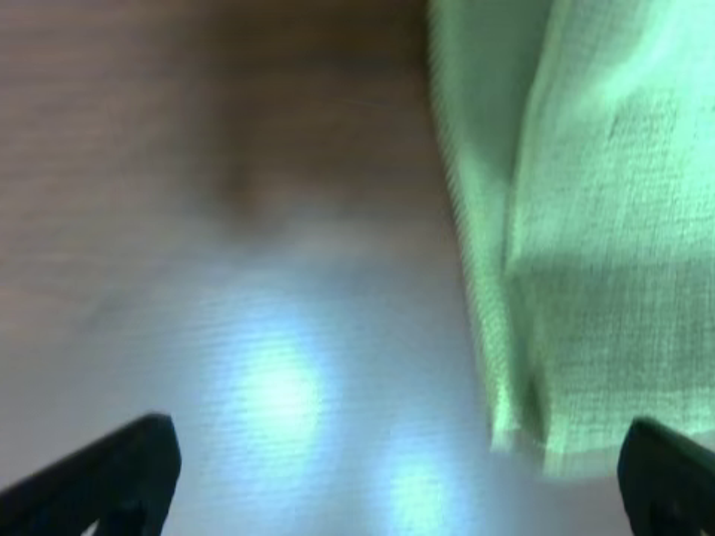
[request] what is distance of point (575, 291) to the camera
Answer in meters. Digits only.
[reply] 0.164
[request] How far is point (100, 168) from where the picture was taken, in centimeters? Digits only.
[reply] 16.5
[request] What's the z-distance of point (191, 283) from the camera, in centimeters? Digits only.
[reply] 17.5
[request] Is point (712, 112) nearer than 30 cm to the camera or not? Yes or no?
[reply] Yes.
